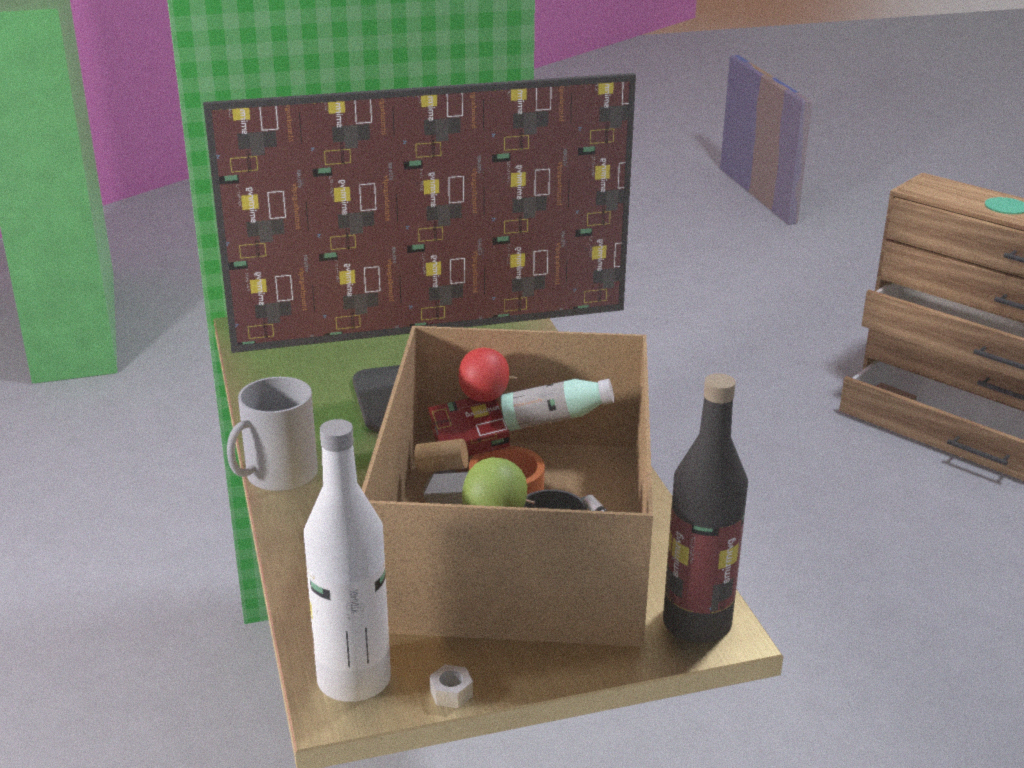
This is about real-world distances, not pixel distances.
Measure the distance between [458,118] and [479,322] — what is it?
296mm

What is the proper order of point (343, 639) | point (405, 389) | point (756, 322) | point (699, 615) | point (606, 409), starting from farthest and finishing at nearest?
point (756, 322)
point (606, 409)
point (405, 389)
point (699, 615)
point (343, 639)

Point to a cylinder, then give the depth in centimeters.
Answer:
[441, 456], 156.2 centimeters

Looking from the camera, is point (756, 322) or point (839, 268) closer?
point (756, 322)

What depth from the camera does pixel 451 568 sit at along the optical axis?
1359 millimetres

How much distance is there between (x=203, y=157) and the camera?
6.371 ft

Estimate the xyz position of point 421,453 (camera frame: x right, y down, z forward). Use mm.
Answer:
(-109, 84, 1568)

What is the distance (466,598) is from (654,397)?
69.98 inches

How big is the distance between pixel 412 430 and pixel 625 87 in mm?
527

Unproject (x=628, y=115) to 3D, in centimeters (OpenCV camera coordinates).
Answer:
(15.4, -35.5, 172.2)

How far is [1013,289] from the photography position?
2.75 metres

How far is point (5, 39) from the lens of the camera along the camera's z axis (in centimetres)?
275.5

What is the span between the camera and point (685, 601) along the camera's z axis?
4.518ft

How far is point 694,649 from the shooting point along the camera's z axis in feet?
4.55

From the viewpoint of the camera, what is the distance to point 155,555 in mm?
2550

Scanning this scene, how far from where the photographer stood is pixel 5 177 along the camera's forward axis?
9.483 feet

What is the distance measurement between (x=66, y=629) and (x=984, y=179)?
335.3 centimetres

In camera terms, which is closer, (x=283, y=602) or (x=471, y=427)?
(x=283, y=602)
